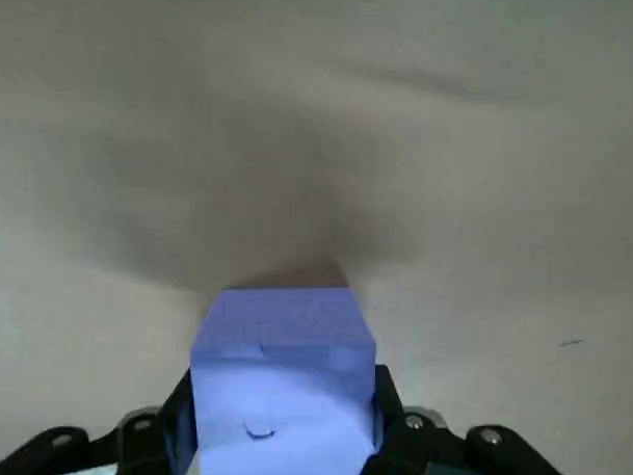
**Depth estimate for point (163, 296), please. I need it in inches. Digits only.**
7.1

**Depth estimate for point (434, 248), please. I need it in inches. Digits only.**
7.2

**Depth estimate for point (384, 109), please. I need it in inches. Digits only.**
6.8

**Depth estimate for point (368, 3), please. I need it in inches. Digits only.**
6.5

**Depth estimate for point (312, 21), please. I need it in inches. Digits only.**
6.4

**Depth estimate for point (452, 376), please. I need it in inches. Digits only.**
7.7

